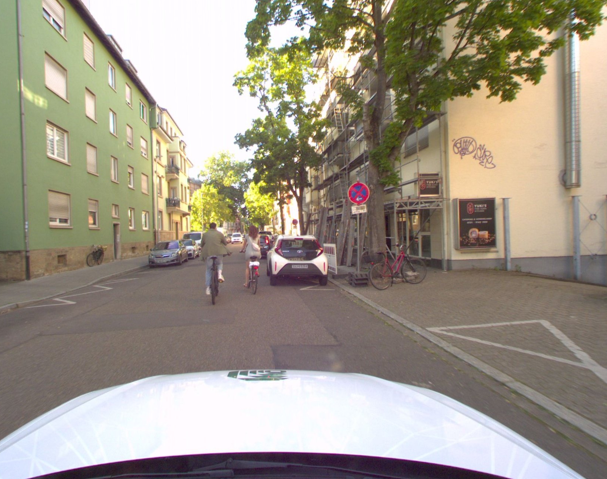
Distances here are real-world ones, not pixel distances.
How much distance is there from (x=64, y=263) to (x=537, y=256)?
60.8 ft

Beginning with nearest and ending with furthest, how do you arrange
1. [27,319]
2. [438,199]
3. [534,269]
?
[27,319]
[438,199]
[534,269]

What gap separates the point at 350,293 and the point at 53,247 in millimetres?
12850

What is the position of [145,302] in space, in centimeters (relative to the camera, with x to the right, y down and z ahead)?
(-399, 155, 851)

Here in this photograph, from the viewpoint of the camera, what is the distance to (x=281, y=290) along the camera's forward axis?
32.6 ft

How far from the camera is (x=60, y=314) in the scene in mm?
7219

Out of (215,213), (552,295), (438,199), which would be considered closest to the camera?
(552,295)

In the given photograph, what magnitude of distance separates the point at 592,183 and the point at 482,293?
757cm

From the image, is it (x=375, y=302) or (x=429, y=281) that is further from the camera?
(x=429, y=281)

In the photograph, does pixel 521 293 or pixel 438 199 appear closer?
pixel 521 293

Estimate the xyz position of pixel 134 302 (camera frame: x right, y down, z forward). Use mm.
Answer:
(-4240, 1557, 8437)

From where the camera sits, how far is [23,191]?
39.4 ft

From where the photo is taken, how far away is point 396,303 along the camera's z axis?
8.01 m

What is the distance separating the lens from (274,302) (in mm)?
8162

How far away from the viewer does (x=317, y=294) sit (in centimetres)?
944

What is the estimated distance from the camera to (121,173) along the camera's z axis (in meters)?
22.3

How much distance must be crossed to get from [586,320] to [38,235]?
16377 mm

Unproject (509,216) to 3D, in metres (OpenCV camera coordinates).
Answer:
(6.32, -0.74, 12.46)

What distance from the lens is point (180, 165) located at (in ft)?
123

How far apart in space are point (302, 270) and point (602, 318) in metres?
6.31

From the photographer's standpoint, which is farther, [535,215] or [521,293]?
[535,215]

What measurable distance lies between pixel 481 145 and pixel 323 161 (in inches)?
563

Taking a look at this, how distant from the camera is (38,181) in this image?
13036 mm
